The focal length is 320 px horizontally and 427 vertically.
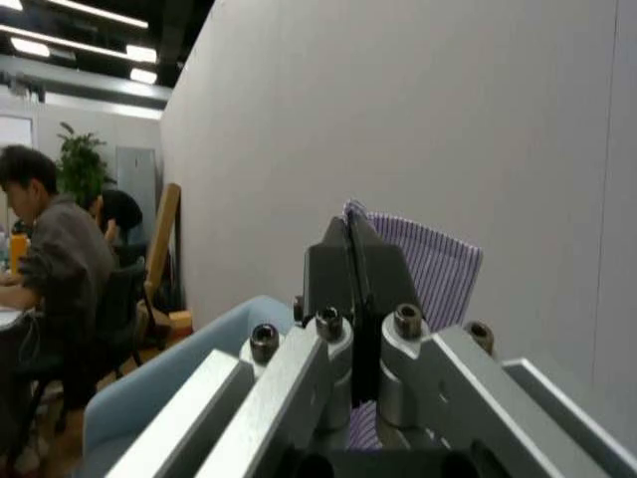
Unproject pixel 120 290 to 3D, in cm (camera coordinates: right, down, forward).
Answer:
(-99.0, 19.0, 163.7)

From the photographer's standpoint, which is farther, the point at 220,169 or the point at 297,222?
the point at 220,169

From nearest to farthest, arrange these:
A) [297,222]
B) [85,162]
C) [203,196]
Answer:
[297,222]
[203,196]
[85,162]

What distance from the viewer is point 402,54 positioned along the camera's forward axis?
79.0 cm

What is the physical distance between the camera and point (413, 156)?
0.77 meters

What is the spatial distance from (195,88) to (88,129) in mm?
2459

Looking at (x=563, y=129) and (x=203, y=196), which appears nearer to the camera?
(x=563, y=129)

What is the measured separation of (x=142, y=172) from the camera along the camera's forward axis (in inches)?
172.47

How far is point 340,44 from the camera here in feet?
3.29

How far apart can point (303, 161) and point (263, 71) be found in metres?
0.53

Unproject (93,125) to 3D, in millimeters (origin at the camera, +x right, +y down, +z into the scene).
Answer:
(-2977, -1152, 4298)

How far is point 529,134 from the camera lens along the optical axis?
0.55 meters

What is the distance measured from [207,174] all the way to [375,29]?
1892mm

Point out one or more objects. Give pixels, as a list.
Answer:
- striped cloth (429,262)

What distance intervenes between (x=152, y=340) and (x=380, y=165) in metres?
2.92

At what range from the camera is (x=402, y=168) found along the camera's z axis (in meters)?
0.80

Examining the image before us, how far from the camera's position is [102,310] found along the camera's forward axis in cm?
159.4

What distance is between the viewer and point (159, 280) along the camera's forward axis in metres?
3.41
